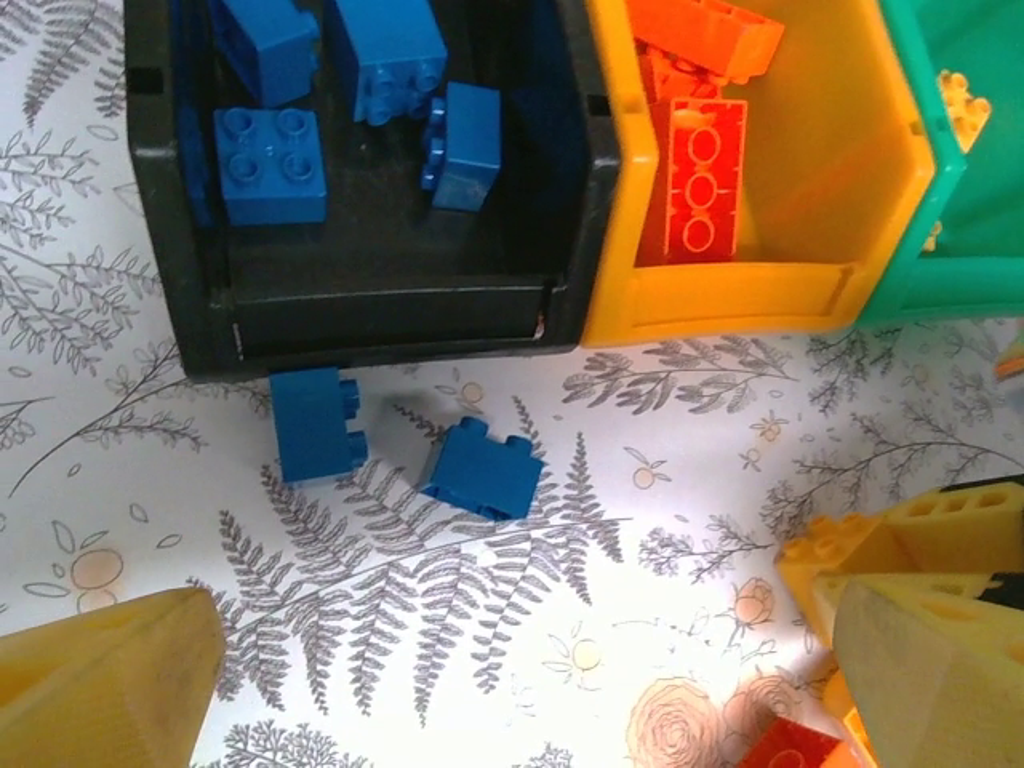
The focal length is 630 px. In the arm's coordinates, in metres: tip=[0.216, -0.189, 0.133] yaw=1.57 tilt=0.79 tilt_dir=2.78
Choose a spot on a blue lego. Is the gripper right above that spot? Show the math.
Blue lego: at (488, 479)
Going straight down, the gripper lands at: (405, 585)
Gap right in the image ~ 0.019 m
Gap up in the image ~ 0.031 m
Image right, in the arm's axes = (cos(yaw), sin(yaw)) = (cos(1.57), sin(1.57)) = (0.001, 1.000)
Image up, in the arm's axes = (-sin(yaw), cos(yaw)) = (-1.000, 0.001)
Move = gap right * image right + gap up * image up = 0.019 * (0.001, 1.000) + 0.031 * (-1.000, 0.001) = (-0.031, 0.019) m
Target = tip + move = (0.216, -0.189) + (-0.031, 0.019) = (0.185, -0.170) m
Length of the move = sqrt((-0.031)**2 + 0.019**2) = 0.036 m
Lined up (within 0.02 m)? 0.036 >= 0.02, so no
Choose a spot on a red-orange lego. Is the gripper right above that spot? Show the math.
Red-orange lego: at (730, 40)
Going straight down, the gripper lands at: (405, 585)
Gap right in the image ~ 0.108 m
Gap up in the image ~ 0.198 m
Image right, in the arm's axes = (cos(yaw), sin(yaw)) = (cos(1.57), sin(1.57)) = (0.001, 1.000)
Image up, in the arm's axes = (-sin(yaw), cos(yaw)) = (-1.000, 0.001)
Move = gap right * image right + gap up * image up = 0.108 * (0.001, 1.000) + 0.198 * (-1.000, 0.001) = (-0.198, 0.108) m
Target = tip + move = (0.216, -0.189) + (-0.198, 0.108) = (0.018, -0.081) m
Length of the move = sqrt((-0.198)**2 + 0.108**2) = 0.226 m
Lined up (within 0.02 m)? 0.226 >= 0.02, so no
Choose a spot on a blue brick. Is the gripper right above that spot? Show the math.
Blue brick: at (268, 148)
Going straight down, the gripper lands at: (405, 585)
Gap right in the image ~ -0.053 m
Gap up in the image ~ 0.136 m
Image right, in the arm's axes = (cos(yaw), sin(yaw)) = (cos(1.57), sin(1.57)) = (0.001, 1.000)
Image up, in the arm's axes = (-sin(yaw), cos(yaw)) = (-1.000, 0.001)
Move = gap right * image right + gap up * image up = -0.053 * (0.001, 1.000) + 0.136 * (-1.000, 0.001) = (-0.136, -0.053) m
Target = tip + move = (0.216, -0.189) + (-0.136, -0.053) = (0.080, -0.242) m
Length of the move = sqrt((-0.136)**2 + (-0.053)**2) = 0.146 m
Lined up (within 0.02 m)? 0.146 >= 0.02, so no
